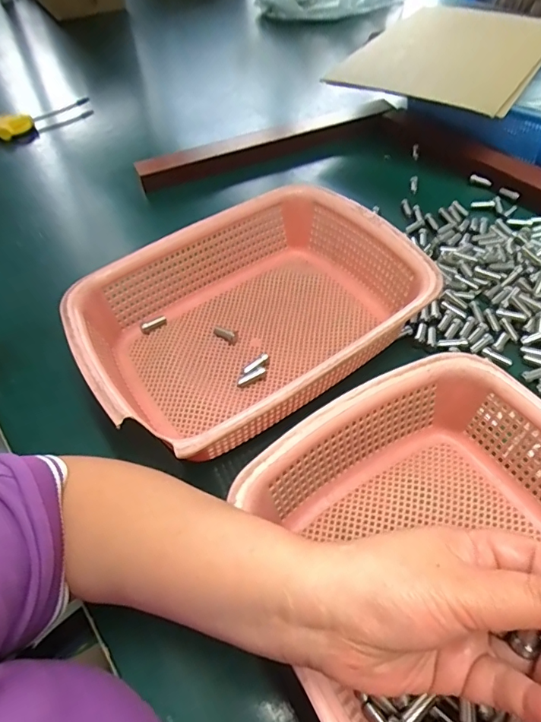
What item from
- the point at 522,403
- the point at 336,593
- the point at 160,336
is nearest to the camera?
the point at 336,593

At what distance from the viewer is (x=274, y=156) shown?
66.0 centimetres

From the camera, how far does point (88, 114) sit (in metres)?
0.887

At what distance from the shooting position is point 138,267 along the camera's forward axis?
0.449m

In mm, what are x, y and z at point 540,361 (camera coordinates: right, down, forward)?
(241, 0, 414)

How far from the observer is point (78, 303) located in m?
0.416

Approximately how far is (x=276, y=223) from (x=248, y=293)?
8.3 cm

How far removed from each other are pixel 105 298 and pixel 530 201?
49.6 cm

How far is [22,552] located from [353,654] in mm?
177

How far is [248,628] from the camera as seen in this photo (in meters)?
0.211

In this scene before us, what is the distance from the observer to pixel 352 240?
0.464m

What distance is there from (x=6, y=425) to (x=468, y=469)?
0.430m

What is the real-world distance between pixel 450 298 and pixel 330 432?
9.10 inches

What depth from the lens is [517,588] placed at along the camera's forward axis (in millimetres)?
177

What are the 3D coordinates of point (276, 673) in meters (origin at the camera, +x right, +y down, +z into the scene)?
(0.004, 0.197, 0.292)

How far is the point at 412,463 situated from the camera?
1.181 feet

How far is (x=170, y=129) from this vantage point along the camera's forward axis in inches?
44.95

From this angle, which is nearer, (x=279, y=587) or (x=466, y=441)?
(x=279, y=587)

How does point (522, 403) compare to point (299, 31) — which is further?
point (299, 31)

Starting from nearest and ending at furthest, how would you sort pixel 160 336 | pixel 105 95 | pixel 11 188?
1. pixel 160 336
2. pixel 105 95
3. pixel 11 188

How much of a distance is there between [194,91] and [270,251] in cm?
76.4

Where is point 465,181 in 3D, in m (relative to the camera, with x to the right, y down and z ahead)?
(0.244, -0.225, 0.582)

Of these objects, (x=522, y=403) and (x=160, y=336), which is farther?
(x=160, y=336)
